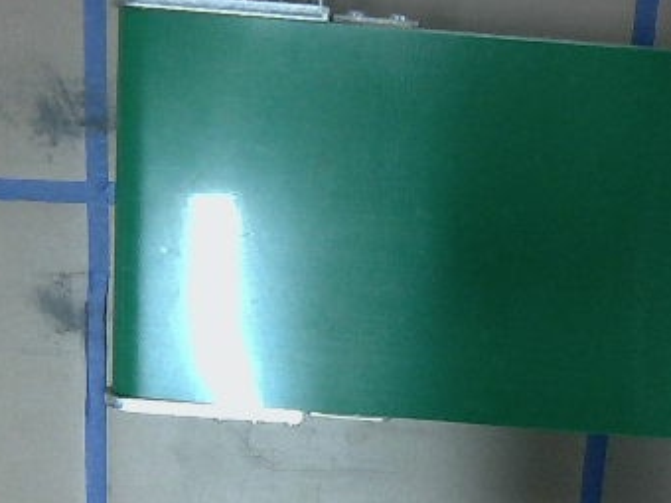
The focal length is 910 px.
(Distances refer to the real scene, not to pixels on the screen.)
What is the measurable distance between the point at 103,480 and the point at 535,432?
8.28 inches

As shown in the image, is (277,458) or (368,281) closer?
(368,281)

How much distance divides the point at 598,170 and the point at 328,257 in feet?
0.360

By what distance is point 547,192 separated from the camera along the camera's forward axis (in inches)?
13.72

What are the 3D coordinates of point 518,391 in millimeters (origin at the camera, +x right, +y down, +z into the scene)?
(73, 56, 357)

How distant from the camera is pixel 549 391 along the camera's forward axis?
0.356 metres

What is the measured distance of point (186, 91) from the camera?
0.354 meters

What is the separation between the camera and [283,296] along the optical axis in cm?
36.2

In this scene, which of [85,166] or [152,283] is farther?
[85,166]

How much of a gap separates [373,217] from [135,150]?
95 millimetres

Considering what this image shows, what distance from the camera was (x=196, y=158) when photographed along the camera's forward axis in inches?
14.10

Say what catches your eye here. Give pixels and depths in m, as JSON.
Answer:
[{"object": "belt", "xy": [559, 235], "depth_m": 0.350}]

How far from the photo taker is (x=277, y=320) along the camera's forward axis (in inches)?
14.31

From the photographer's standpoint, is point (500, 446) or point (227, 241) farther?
point (500, 446)

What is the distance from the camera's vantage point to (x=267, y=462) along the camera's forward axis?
1.442 ft

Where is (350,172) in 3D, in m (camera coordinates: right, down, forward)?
(0.006, -0.030, 0.354)

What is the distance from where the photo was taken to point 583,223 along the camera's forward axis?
34.9 centimetres

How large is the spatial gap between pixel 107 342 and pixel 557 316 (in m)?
0.213
